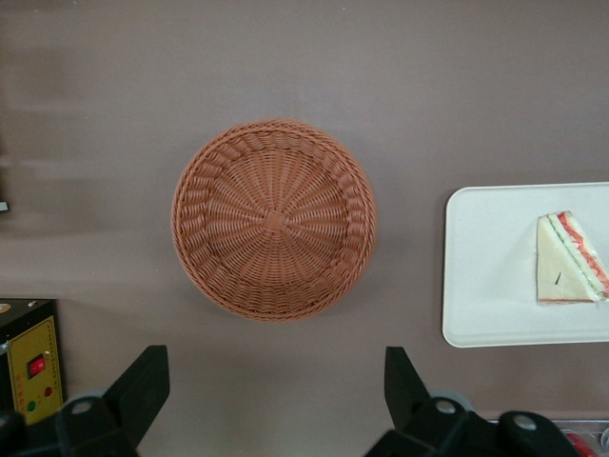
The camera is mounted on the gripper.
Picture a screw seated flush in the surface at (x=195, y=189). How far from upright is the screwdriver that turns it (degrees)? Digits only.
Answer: 62
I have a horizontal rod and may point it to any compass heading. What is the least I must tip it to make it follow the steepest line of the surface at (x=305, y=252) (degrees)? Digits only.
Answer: 1
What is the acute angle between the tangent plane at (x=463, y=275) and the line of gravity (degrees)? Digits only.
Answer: 90
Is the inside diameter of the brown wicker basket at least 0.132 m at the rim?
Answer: yep
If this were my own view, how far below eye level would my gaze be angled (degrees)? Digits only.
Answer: 81
